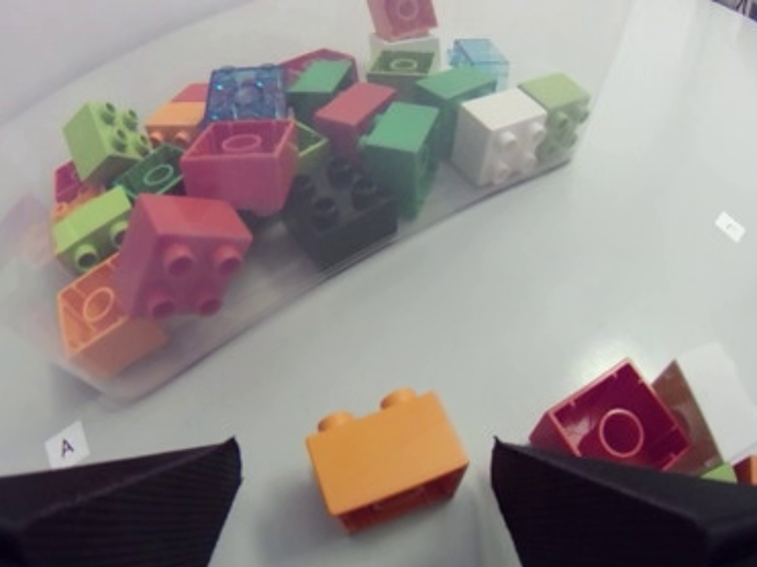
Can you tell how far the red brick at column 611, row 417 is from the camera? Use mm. 105 mm
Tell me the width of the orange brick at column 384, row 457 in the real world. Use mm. 32 mm
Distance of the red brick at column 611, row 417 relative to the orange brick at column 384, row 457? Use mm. 60 mm
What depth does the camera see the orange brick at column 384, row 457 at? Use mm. 96 mm
